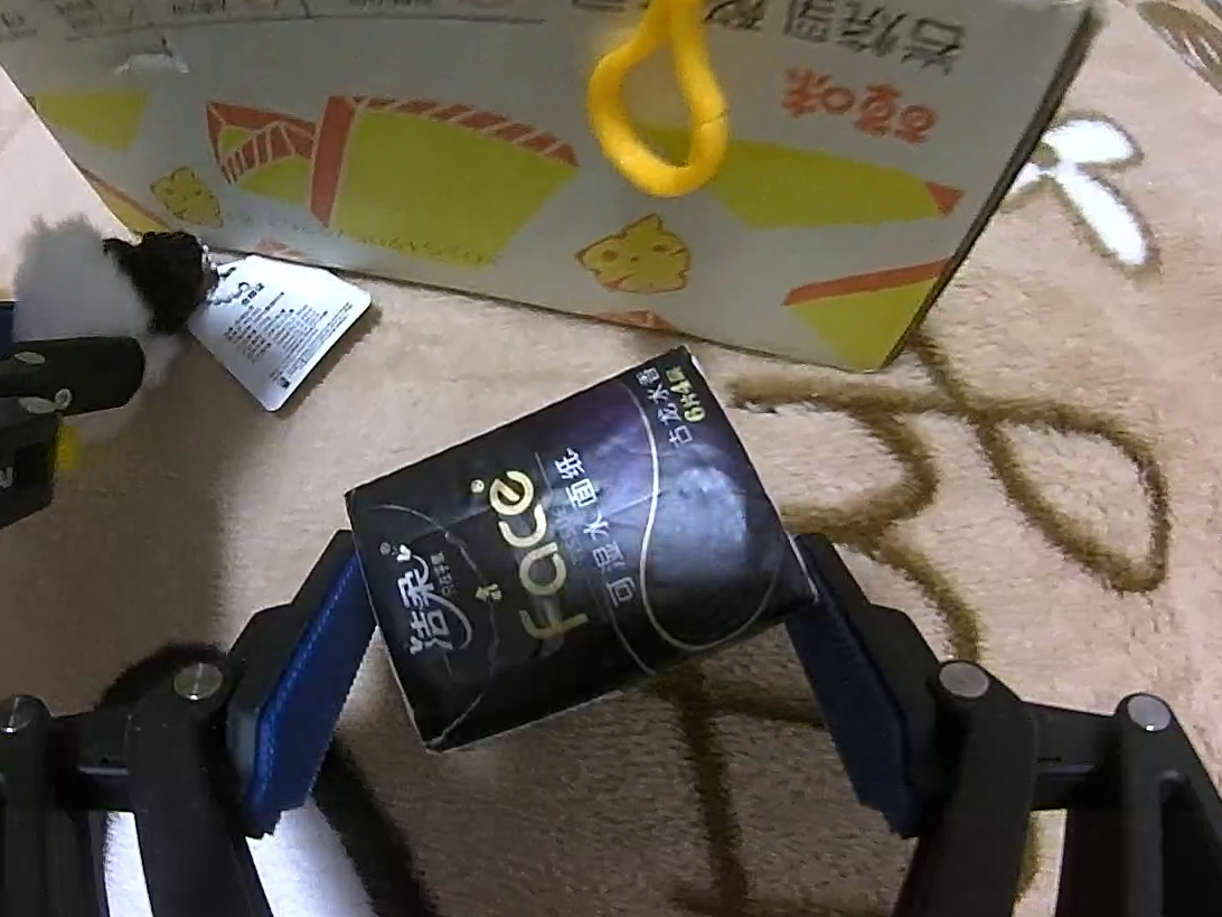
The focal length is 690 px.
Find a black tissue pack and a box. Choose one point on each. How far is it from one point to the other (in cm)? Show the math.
Black tissue pack: at (584, 572), depth ≈ 9.7 cm
Box: at (471, 66), depth ≈ 10.5 cm
Offset in the image plane ≈ 8.1 cm
Depth offset = 10.5 - 9.7 = 0.8 cm
Distance = sqrt(offset in the image plane^2 + depth offset^2) = sqrt(8.1^2 + 0.8^2) = 8.1 cm
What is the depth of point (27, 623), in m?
0.139
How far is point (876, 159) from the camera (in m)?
0.101
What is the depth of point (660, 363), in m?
0.109
